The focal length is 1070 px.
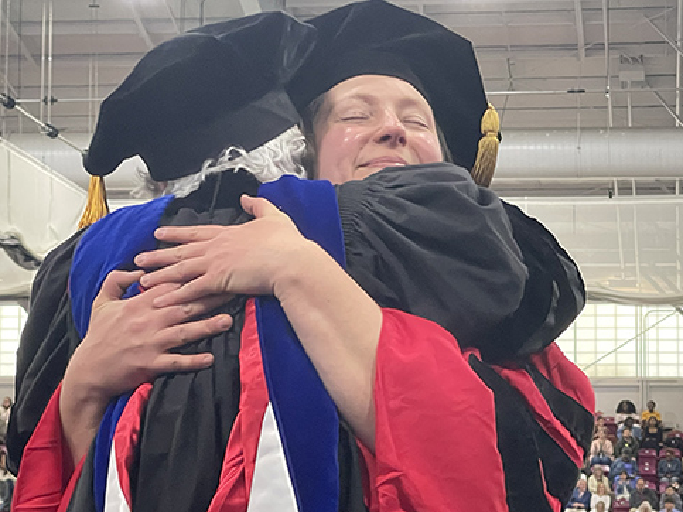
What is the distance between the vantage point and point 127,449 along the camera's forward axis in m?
1.18

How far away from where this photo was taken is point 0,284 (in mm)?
8117

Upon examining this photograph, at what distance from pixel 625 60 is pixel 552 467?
42.0 feet

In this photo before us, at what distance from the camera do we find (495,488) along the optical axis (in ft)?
3.68

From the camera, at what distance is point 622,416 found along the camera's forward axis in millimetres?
16929

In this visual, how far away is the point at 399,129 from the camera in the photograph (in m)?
1.54

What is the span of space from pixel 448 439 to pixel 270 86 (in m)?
0.59

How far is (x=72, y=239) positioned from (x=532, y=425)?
68 centimetres

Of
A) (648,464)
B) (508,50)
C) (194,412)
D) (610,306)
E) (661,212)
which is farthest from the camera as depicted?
(610,306)

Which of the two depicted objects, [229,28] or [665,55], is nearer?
[229,28]

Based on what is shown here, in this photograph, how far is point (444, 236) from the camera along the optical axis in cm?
122

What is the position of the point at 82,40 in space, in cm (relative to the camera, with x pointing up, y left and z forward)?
(255, 305, 1255)

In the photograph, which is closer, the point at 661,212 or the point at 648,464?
the point at 661,212

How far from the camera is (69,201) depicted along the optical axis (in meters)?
8.09

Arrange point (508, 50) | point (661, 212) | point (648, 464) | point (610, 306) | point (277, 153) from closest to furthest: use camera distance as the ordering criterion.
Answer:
1. point (277, 153)
2. point (661, 212)
3. point (508, 50)
4. point (648, 464)
5. point (610, 306)

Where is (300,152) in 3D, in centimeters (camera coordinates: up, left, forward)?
(14, 6, 146)

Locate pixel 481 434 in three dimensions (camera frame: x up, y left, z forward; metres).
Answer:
(-0.19, -0.15, 1.13)

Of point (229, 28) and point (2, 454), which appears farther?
point (2, 454)

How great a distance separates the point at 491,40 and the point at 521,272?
38.7 feet

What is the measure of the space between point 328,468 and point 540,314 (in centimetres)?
33

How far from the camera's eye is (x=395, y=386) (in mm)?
1138

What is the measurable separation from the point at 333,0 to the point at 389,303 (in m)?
9.86

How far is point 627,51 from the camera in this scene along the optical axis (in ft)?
42.8
